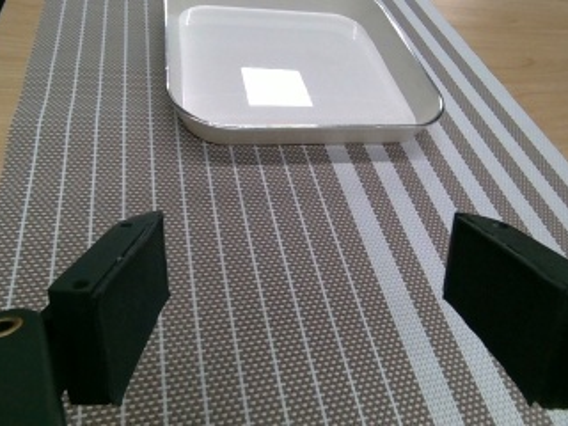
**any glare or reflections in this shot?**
Yes, there's a bright four-sided reflection on the shiny surface near the top.

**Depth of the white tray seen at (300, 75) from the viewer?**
24.0 cm

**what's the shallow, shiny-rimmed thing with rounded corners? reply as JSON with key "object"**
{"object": "tray"}

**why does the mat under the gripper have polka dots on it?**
It's striped, not polka-dotted.

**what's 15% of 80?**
15% of 80 is 12.

